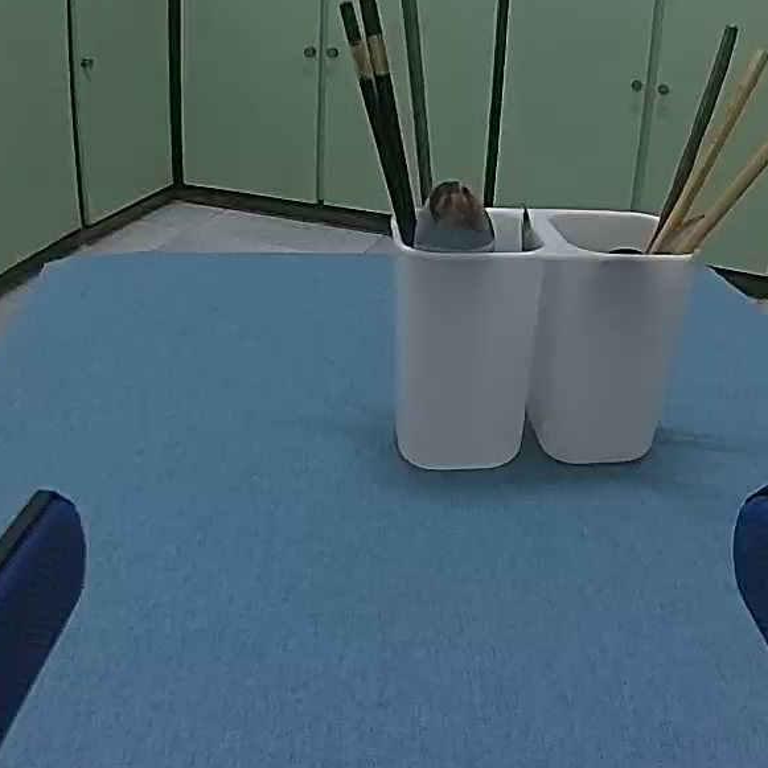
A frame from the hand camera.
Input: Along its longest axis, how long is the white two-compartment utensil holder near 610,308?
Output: 13.6 cm
